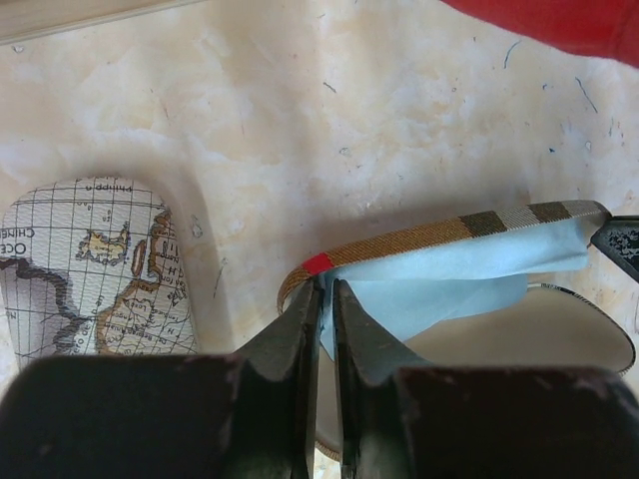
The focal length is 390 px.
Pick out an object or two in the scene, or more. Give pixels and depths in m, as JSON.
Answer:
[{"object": "bench", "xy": [348, 99], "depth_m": 0.189}, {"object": "open checked case", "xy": [399, 239], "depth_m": 0.154}, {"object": "light blue cloth", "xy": [449, 275], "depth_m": 0.165}]

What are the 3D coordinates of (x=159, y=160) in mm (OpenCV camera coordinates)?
(-73, -35, 171)

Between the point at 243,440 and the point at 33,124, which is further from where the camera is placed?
the point at 33,124

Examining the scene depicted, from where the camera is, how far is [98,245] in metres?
0.14

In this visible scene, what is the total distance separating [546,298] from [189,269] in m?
0.19

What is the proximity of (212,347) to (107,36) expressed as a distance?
0.14 m

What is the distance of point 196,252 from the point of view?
17.8 centimetres

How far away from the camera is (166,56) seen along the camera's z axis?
168 mm

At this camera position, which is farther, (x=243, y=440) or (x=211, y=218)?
(x=211, y=218)

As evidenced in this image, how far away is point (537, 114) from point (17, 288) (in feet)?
0.83

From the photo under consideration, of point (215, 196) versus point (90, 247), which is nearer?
point (90, 247)

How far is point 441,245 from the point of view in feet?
0.50

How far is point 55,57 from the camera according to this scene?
0.518 feet

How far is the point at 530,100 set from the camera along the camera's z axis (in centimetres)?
21.3

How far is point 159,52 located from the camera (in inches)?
6.57

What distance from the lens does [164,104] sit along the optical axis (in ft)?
0.56

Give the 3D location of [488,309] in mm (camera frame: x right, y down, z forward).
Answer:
(86, 36, 203)
